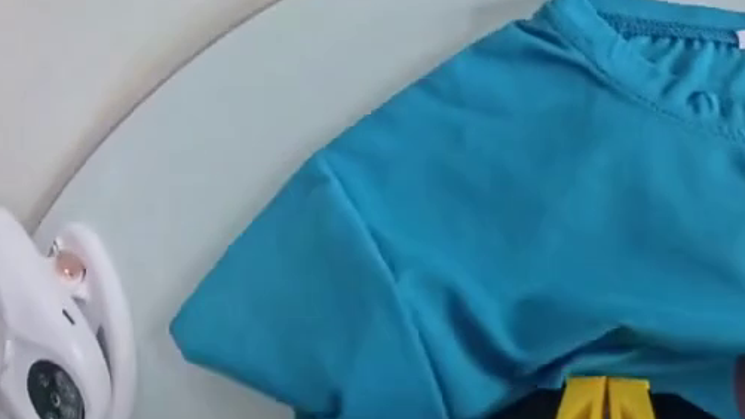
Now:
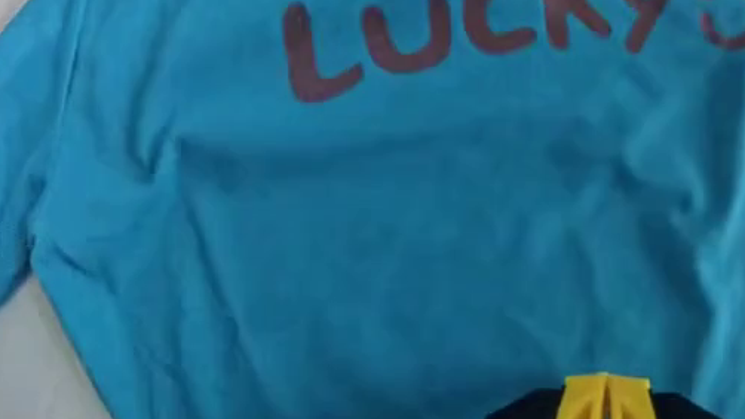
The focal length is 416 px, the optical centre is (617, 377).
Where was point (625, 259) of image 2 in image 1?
out of view
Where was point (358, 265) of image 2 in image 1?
out of view
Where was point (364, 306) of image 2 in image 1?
out of view
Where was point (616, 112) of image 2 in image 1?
out of view
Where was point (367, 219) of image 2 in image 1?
out of view
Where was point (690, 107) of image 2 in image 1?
out of view
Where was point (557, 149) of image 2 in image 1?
out of view
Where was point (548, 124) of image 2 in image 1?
out of view
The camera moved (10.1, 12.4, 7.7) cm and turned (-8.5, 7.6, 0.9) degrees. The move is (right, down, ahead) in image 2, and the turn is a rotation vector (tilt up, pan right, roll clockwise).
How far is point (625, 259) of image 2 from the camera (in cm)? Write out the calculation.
In image 1: out of view, so can't triangulate
Depth by eye ≈ 19.8 cm
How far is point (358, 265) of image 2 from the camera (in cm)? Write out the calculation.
In image 1: out of view, so can't triangulate
Depth by eye ≈ 15.7 cm
